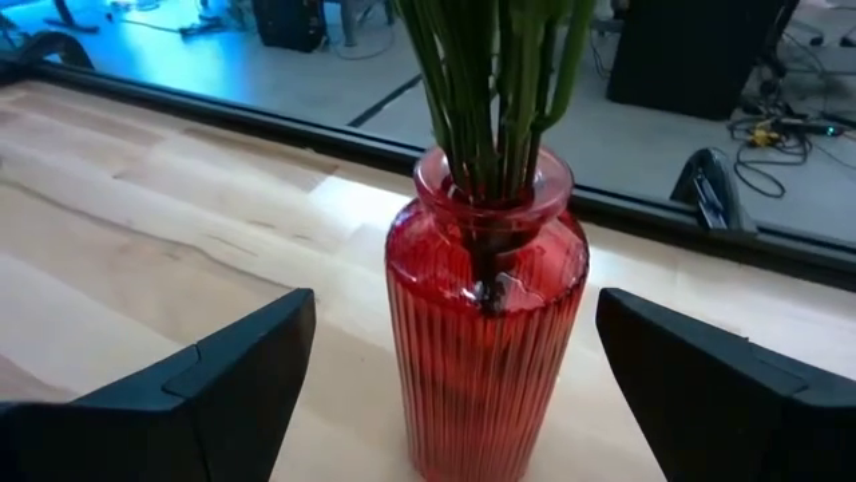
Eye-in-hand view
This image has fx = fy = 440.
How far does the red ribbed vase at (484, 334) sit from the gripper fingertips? 0.013 metres
